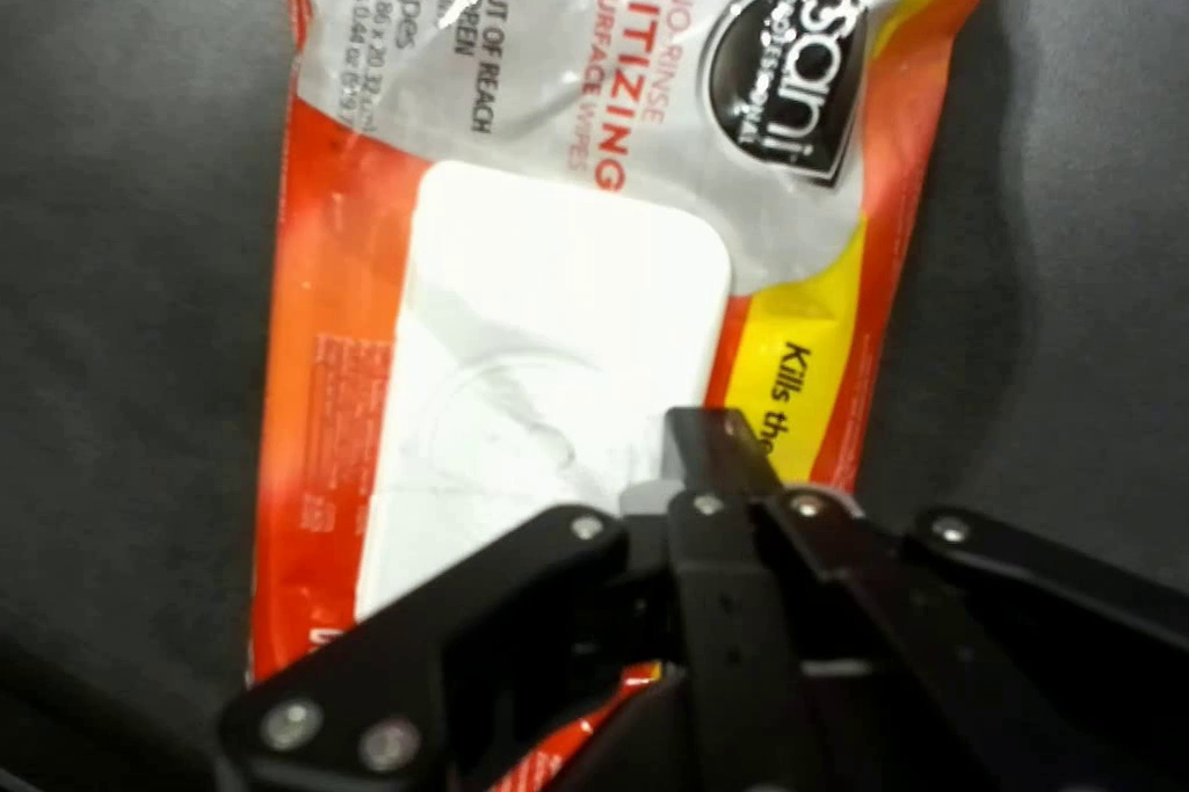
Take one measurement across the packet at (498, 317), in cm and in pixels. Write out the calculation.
Physical size ≈ 12.9 cm
Endpoints: (272, 317), (886, 317)
Apparent size = 886 − 272 = 614 px
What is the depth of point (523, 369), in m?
0.179
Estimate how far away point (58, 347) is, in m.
0.236
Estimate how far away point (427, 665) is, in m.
0.091
